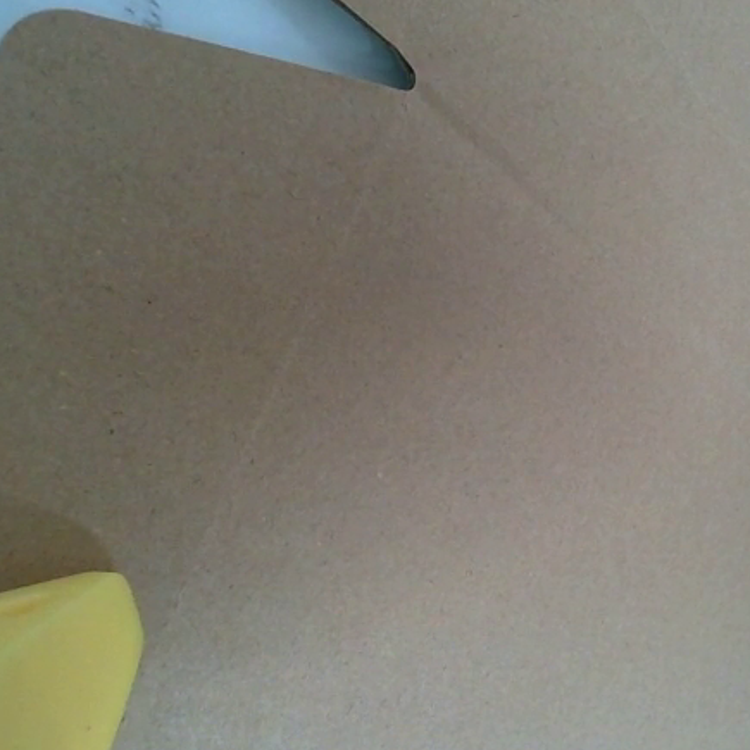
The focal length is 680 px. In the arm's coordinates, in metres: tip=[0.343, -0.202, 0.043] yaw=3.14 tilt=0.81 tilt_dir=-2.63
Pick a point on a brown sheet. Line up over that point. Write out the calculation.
Brown sheet: pixel (456, 373)
Going straight down, the gripper lands at: (333, 549)
Error right in the picture ≈ 0.028 m
Error up in the picture ≈ 0.030 m
Picture right, in the arm's axes = (cos(yaw), sin(yaw)) = (cos(3.14), sin(3.14)) = (-1.000, 0.002)
Picture up, in the arm's axes = (-sin(yaw), cos(yaw)) = (-0.002, -1.000)
Move = error right × picture right + error up × picture up = 0.028 × (-1.000, 0.002) + 0.030 × (-0.002, -1.000) = (-0.028, -0.030) m
Goal = tip + move = (0.343, -0.202) + (-0.028, -0.030) = (0.315, -0.232) m
Distance to move = √((-0.028)² + (-0.030)²) = 0.041 m
Lined up already (within 0.02 m)? 0.041 ≥ 0.02, so no
